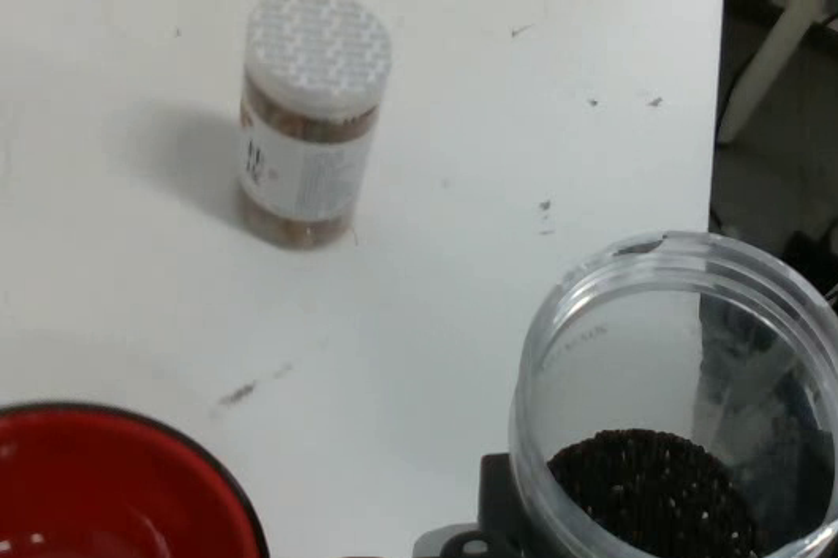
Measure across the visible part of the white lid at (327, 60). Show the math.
Physical size ≈ 6.1 cm
Edge pixels: (245, 60), (389, 60)
Size in the image = 389 - 245 = 144 px
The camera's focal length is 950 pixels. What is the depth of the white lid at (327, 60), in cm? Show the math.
Depth = focal length × physical size / size in the image = 950 × 6.1 / 144 = 40.2 cm
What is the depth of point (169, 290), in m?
0.474
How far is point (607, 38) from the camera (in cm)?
65.7
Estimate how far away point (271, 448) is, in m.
0.452
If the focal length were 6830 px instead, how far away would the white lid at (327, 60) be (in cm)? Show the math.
Depth = focal length × physical size / size in the image = 6830 × 6.1 / 144 = 289.3 cm
